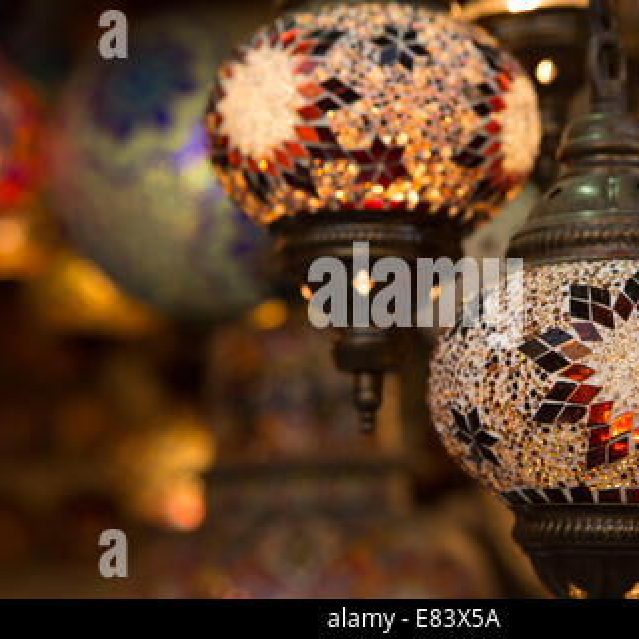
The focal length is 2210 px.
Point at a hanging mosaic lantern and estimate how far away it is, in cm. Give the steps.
Position in the image: (156, 176)
Endpoints: (132, 28), (188, 320)
Apparent size = √((188 − 132)² + (320 − 28)²) = 297 px
Actual size ≈ 21.4 cm
Distance from the camera = focal length × actual size ÷ apparent size = 2210 × 21.4 ÷ 297 = 159.2 cm
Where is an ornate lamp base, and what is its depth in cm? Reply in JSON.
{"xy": [614, 548], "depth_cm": 96.2}
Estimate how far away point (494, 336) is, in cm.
95.6
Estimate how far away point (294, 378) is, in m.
1.722
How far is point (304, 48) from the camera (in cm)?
102.1
